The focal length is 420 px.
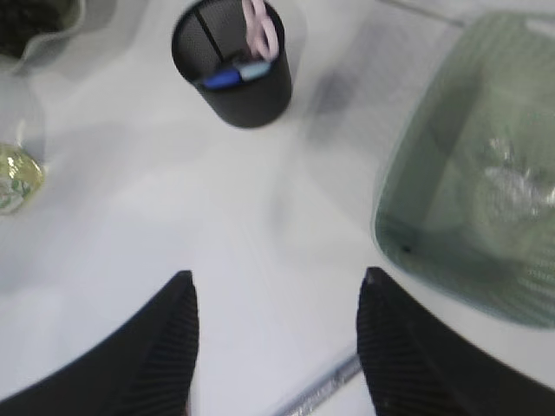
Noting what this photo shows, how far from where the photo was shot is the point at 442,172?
37.0 cm

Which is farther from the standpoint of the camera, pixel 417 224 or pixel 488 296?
pixel 417 224

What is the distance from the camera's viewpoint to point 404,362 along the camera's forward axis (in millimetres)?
84

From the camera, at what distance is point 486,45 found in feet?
1.11

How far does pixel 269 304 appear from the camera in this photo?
14.74 inches

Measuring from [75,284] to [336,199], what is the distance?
0.25 m

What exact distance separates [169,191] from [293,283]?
143 mm

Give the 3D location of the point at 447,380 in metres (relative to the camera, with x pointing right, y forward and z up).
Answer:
(0.027, 0.068, -0.030)

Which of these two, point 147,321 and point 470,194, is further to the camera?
point 470,194

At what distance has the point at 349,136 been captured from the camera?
1.270ft

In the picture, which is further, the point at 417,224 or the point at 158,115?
the point at 158,115

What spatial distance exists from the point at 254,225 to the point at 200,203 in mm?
55

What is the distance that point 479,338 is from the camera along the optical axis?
13.86 inches

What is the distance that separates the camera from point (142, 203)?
400 mm

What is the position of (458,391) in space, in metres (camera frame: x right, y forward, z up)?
(0.027, 0.065, -0.030)

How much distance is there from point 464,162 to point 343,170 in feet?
0.34

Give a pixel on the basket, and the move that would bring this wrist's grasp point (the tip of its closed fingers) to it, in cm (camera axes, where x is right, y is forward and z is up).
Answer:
(520,269), offset (19.7, 22.8, -3.8)

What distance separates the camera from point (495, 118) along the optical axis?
368 mm

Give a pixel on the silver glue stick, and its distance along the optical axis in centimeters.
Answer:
[321, 390], 35.2 centimeters
